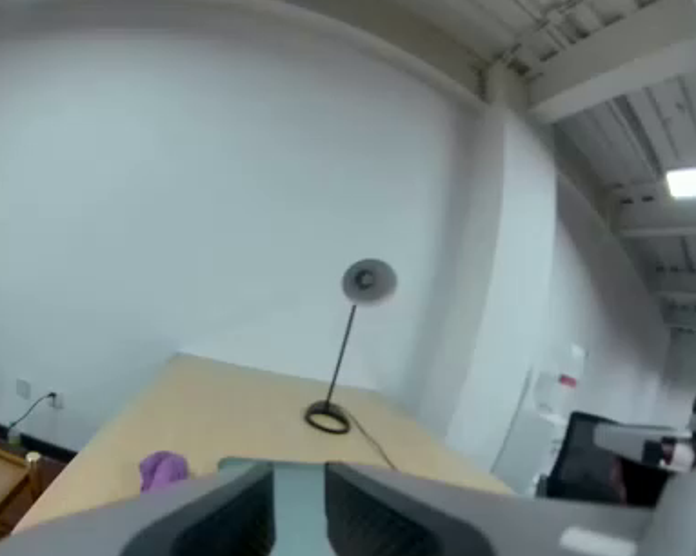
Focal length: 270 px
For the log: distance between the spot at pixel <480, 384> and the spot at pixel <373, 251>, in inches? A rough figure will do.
Approximately 31 inches

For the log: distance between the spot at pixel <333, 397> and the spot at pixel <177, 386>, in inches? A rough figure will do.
Approximately 25 inches

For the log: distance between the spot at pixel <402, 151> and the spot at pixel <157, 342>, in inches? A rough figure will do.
Approximately 58 inches

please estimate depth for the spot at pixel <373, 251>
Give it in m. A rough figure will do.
Approximately 1.32 metres

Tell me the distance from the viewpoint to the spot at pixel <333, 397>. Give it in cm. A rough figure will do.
Approximately 108 centimetres

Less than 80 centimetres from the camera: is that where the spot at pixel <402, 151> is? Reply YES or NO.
NO

